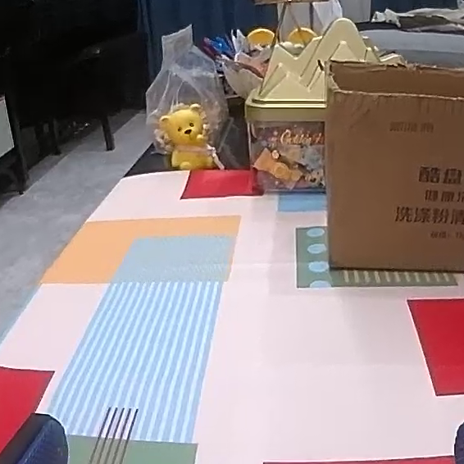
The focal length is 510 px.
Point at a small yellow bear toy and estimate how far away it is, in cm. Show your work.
Pixel: (182, 126)
Endpoints: (176, 105), (196, 169)
Apparent size = √((196 - 176)² + (169 - 105)²) = 67 px
Physical size ≈ 8.8 cm
Depth = focal length · physical size / apparent size = 510 · 8.8 / 67 = 67.0 cm
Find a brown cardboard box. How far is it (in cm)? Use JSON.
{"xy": [460, 170], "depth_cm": 35.6}
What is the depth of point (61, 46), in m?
1.801
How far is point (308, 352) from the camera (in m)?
0.336
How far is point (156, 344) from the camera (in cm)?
35.0
